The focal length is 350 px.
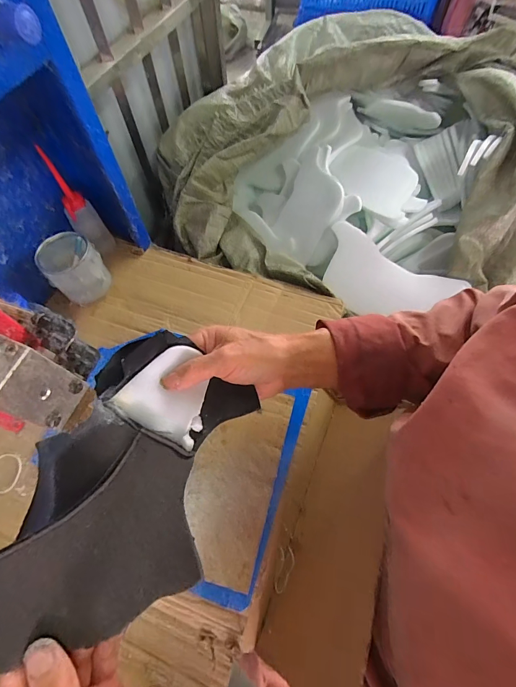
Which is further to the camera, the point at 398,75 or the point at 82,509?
the point at 398,75

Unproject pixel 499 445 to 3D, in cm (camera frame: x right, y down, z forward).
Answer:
(13.6, 5.8, 19.7)

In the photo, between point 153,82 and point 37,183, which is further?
point 153,82

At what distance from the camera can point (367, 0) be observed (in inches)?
67.49

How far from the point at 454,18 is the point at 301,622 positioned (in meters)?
2.175

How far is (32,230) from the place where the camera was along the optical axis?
0.533m

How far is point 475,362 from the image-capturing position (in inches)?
9.26

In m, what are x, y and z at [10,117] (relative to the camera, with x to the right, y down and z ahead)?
(-0.324, -0.296, 0.457)

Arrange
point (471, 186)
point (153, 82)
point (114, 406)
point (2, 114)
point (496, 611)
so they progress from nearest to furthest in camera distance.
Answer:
point (496, 611), point (114, 406), point (2, 114), point (471, 186), point (153, 82)

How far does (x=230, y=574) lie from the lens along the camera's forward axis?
400mm

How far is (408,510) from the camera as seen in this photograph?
0.231m

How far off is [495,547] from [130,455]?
0.244 meters

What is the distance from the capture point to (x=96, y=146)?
0.473m

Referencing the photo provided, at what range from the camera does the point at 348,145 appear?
27.20 inches

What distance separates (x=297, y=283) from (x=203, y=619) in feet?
1.595

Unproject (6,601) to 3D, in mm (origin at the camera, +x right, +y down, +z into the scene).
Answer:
(-155, 159, 216)

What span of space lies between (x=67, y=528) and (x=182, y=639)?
240 millimetres

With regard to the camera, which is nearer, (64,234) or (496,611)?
(496,611)

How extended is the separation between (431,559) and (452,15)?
6.826ft

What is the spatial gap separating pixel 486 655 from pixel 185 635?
333 mm

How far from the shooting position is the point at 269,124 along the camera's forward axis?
0.639 metres

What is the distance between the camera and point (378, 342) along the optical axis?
336mm

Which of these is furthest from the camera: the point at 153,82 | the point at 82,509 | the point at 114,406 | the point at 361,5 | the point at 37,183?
the point at 361,5
